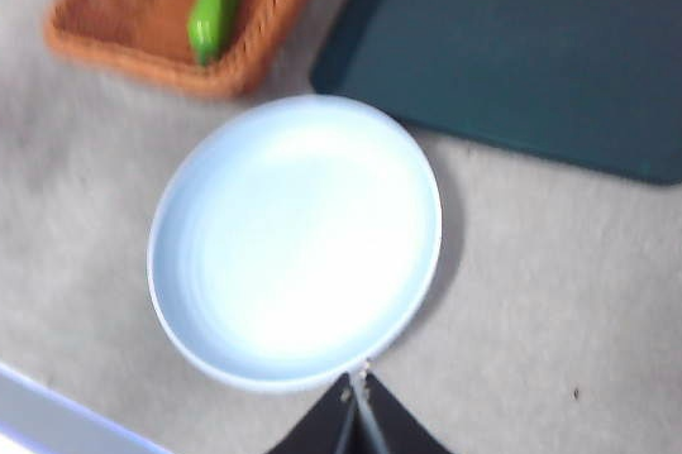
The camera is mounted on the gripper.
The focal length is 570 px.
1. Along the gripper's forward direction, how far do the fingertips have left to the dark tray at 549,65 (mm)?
284 mm
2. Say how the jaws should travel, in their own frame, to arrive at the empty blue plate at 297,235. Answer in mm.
Left: 39 mm; down: 41 mm; forward: 257 mm
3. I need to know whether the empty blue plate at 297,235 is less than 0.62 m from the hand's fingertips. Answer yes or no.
Yes
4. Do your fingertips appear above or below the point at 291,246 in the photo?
Below
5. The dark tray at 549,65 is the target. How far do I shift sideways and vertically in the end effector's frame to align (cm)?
Right: 12.7 cm; up: 6.7 cm
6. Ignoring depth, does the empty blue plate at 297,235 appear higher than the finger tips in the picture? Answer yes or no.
Yes
